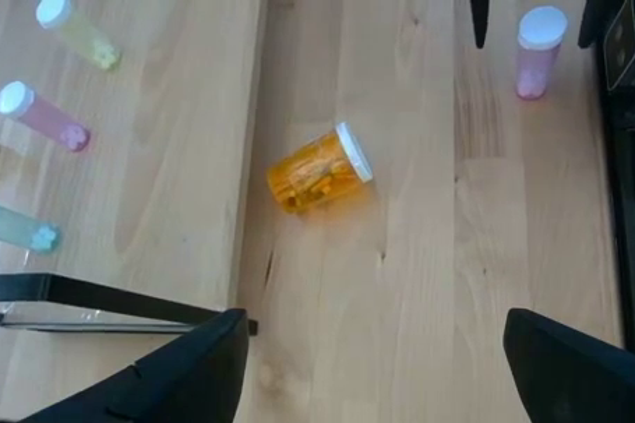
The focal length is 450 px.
Q1. If this photo were turned upside down, would the yellowish pill bottle seen at (x=325, y=169) show up to the right or left of the pink bottle seen at (x=23, y=105)?
A1. Left

Q2. Cutting the print down the middle and keeping only the right piece, would you still have most of the pink bottle seen at (x=23, y=105)?
A2. No

